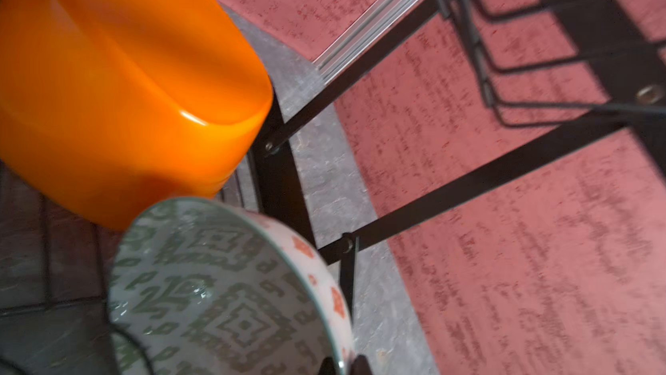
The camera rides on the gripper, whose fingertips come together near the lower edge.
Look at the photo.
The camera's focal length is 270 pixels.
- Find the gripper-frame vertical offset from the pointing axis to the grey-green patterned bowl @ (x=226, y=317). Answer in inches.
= down by 1.0
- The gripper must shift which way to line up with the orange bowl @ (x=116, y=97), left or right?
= left
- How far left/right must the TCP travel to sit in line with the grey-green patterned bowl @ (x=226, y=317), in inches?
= left by 2.4
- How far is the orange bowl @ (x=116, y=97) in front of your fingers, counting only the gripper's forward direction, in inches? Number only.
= 1.8
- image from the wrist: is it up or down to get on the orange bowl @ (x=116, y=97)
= up
